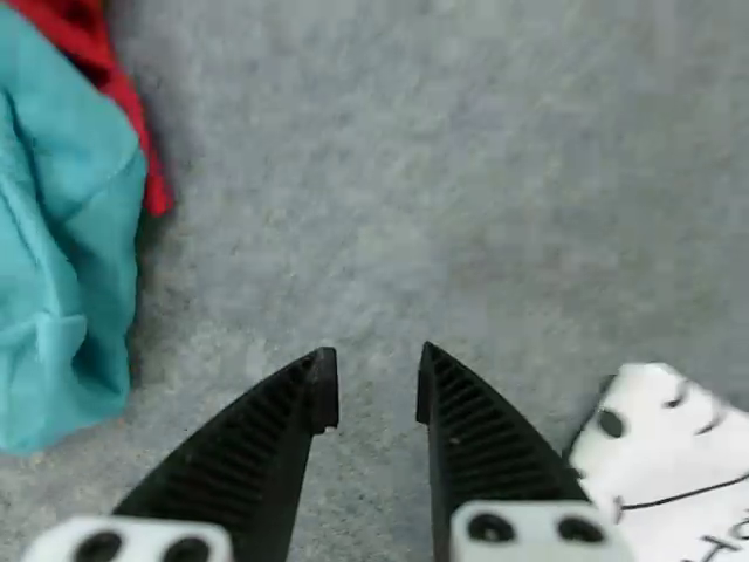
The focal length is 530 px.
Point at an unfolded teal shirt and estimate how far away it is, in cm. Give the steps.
Position in the image: (59, 259)
Endpoints: (73, 66), (73, 430)
Size in pixels = 430 - 66 = 364 px
Actual size ≈ 10.7 cm
Distance = focal length * actual size / size in pixels = 530 * 10.7 / 364 = 15.6 cm
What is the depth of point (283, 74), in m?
0.167
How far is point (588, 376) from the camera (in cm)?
20.0
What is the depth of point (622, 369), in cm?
20.0
